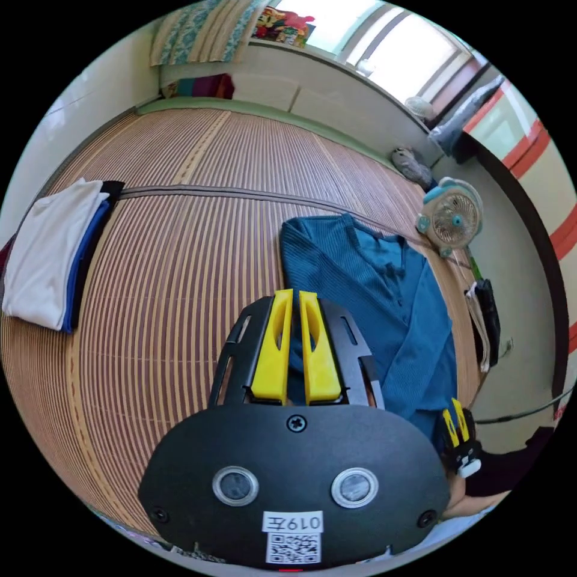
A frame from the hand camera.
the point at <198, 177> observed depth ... 29.7 centimeters
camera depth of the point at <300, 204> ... 36.0 centimeters
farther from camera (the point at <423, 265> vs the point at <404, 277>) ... the point at <423, 265>
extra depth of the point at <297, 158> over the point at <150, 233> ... 24.0 centimeters
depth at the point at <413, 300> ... 37.7 centimeters
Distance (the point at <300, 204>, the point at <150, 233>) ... 31.7 centimeters
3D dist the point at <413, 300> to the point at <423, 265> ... 19.0 centimeters
